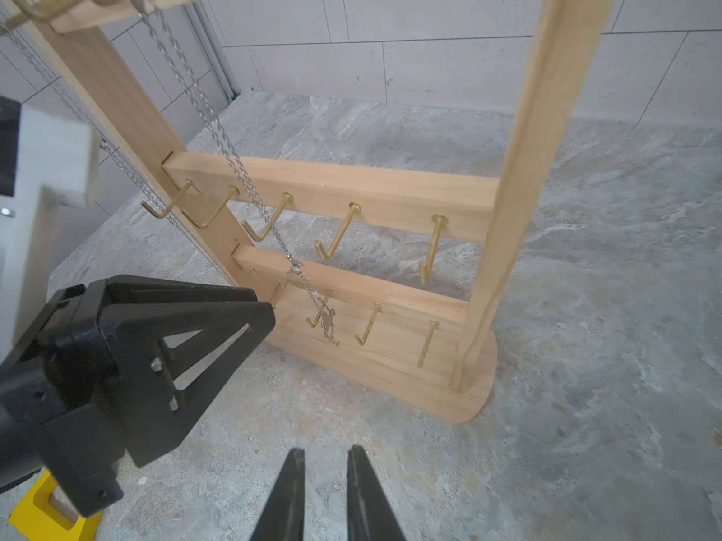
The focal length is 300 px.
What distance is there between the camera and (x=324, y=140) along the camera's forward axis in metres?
0.501

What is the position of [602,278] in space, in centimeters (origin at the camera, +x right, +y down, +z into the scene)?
(20.9, 0.8, 29.6)

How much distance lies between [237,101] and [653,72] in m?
0.659

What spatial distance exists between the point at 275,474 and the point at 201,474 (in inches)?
2.92

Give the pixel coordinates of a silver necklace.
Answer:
(228,154)

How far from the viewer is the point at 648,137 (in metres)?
0.372

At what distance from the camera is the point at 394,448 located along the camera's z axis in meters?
0.248

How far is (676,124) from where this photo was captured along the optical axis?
380 mm

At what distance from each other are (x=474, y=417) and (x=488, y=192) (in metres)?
0.193

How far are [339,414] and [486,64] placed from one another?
45.0cm

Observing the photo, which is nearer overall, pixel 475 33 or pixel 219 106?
pixel 475 33

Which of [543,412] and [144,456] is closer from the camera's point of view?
[144,456]

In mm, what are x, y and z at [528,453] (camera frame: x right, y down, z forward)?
(121, 126, 234)

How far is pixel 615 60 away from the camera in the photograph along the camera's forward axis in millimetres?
381

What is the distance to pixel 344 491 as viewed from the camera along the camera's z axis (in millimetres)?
235

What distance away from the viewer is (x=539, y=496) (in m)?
0.220

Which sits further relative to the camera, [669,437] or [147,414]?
[669,437]

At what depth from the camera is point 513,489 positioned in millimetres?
224
